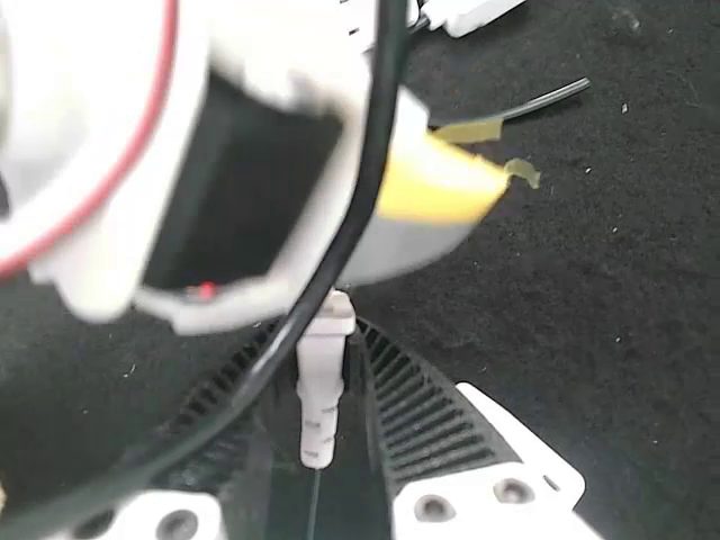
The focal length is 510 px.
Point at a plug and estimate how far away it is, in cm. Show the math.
Location: (317, 415)
Endpoints: (298, 374), (343, 383)
Apparent size = sqrt((343 - 298)^2 + (383 - 374)^2) = 46 px
Real size: about 1.1 cm
Distance from the camera = focal length * real size / apparent size = 510 * 1.1 / 46 = 12.2 cm
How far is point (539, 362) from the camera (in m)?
0.189
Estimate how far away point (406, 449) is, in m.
0.086
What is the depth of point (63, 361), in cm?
18.0
